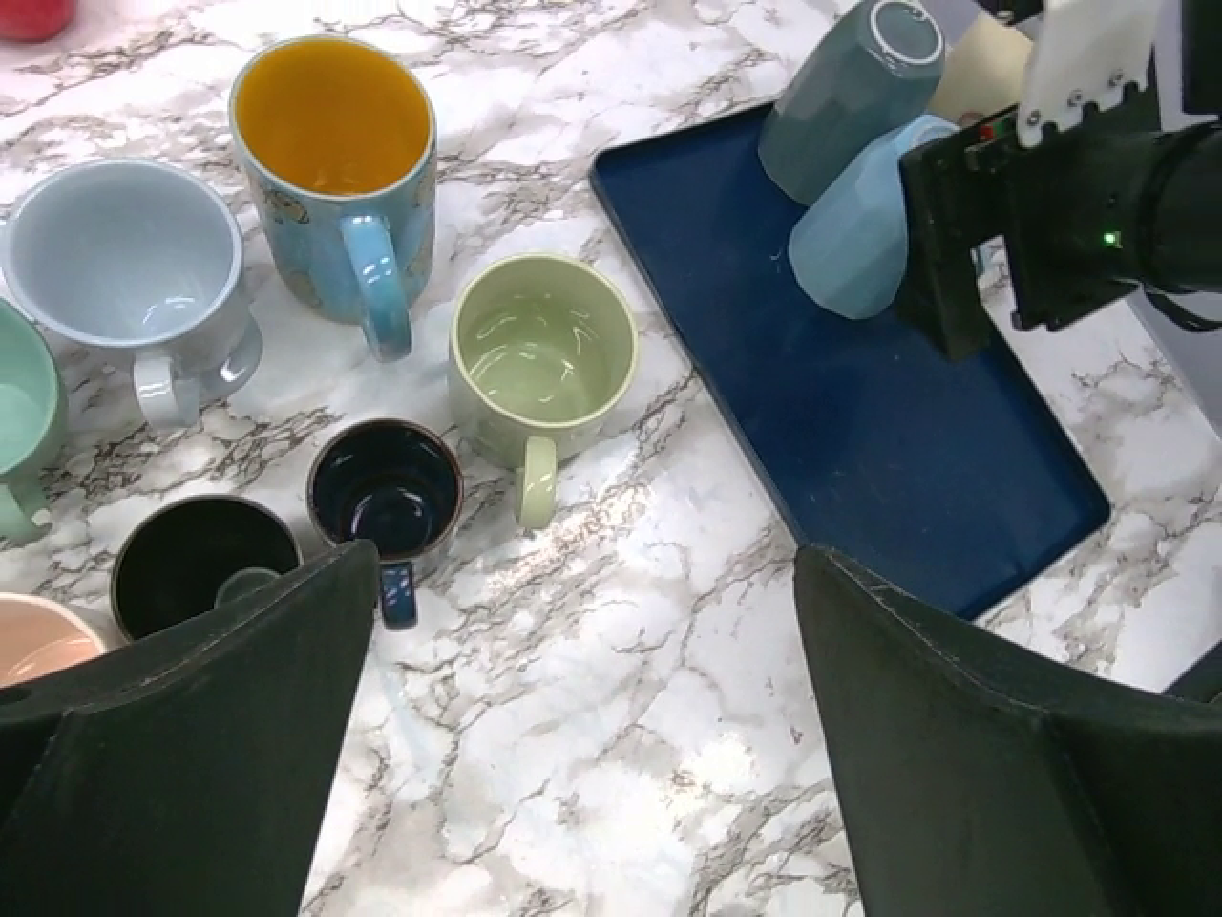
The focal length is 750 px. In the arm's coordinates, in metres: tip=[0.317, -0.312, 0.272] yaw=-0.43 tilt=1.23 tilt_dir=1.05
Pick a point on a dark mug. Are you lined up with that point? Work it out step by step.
Dark mug: at (384, 488)
Spot straight below the gripper: (481, 665)
Gap right in the picture ~ -0.054 m
Gap up in the picture ~ 0.084 m
Picture right, in the arm's axes = (cos(yaw), sin(yaw)) = (cos(-0.43), sin(-0.43)) = (0.909, -0.417)
Picture up, in the arm's axes = (-sin(yaw), cos(yaw)) = (0.417, 0.909)
Move = gap right * picture right + gap up * picture up = -0.054 * (0.909, -0.417) + 0.084 * (0.417, 0.909) = (-0.014, 0.099) m
Target = tip + move = (0.317, -0.312) + (-0.014, 0.099) = (0.303, -0.213) m
Length of the move = sqrt((-0.014)**2 + 0.099**2) = 0.100 m
Lined up (within 0.02 m)? 0.100 >= 0.02, so no
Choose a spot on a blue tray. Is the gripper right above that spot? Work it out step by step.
Blue tray: at (919, 463)
Spot straight below the gripper: (481, 665)
Gap right in the picture ~ 0.268 m
Gap up in the picture ~ 0.128 m
Picture right, in the arm's axes = (cos(yaw), sin(yaw)) = (cos(-0.43), sin(-0.43)) = (0.909, -0.417)
Picture up, in the arm's axes = (-sin(yaw), cos(yaw)) = (0.417, 0.909)
Move = gap right * picture right + gap up * picture up = 0.268 * (0.909, -0.417) + 0.128 * (0.417, 0.909) = (0.297, 0.005) m
Target = tip + move = (0.317, -0.312) + (0.297, 0.005) = (0.614, -0.307) m
Length of the move = sqrt(0.297**2 + 0.005**2) = 0.297 m
Lined up (within 0.02 m)? 0.297 >= 0.02, so no
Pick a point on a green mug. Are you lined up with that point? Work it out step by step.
Green mug: at (31, 390)
Spot straight below the gripper: (481, 665)
Gap right in the picture ~ -0.220 m
Gap up in the picture ~ 0.120 m
Picture right, in the arm's axes = (cos(yaw), sin(yaw)) = (cos(-0.43), sin(-0.43)) = (0.909, -0.417)
Picture up, in the arm's axes = (-sin(yaw), cos(yaw)) = (0.417, 0.909)
Move = gap right * picture right + gap up * picture up = -0.220 * (0.909, -0.417) + 0.120 * (0.417, 0.909) = (-0.150, 0.201) m
Target = tip + move = (0.317, -0.312) + (-0.150, 0.201) = (0.167, -0.111) m
Length of the move = sqrt((-0.150)**2 + 0.201**2) = 0.251 m
Lined up (within 0.02 m)? 0.251 >= 0.02, so no
